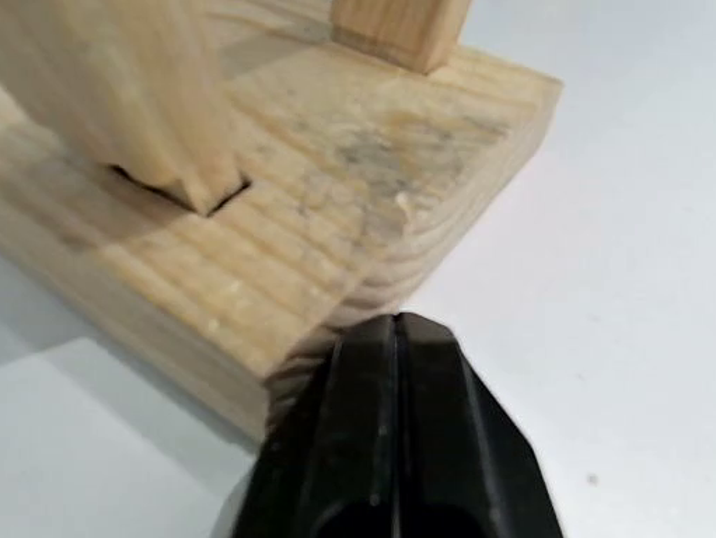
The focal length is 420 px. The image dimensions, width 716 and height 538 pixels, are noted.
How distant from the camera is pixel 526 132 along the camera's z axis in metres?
0.143

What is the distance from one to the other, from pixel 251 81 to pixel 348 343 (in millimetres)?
92

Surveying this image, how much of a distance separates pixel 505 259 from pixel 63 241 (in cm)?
10.4

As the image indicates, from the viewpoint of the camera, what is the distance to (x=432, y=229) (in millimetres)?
104

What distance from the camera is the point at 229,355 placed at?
7.5 cm

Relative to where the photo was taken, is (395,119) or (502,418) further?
(395,119)

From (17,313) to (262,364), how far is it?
70 millimetres

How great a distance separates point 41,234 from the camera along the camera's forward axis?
0.309 ft

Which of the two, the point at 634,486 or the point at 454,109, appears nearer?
the point at 634,486

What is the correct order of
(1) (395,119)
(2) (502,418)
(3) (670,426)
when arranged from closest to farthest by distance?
(2) (502,418) < (3) (670,426) < (1) (395,119)

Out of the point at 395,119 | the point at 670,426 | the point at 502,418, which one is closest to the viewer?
the point at 502,418

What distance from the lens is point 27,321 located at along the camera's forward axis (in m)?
0.102

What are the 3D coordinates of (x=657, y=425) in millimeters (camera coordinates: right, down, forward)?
(68, 35, 90)

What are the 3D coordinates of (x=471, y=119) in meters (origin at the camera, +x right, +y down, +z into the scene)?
(0.034, -0.044, 0.131)

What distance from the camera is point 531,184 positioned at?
0.473 ft

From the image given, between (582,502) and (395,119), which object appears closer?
(582,502)

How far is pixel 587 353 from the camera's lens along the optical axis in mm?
102

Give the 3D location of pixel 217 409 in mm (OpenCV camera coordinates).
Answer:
(-29, 29, 86)

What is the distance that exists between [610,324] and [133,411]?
0.379 feet

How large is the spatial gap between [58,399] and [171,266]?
3.8 cm

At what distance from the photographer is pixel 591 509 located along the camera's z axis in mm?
78

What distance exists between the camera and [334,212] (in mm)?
96
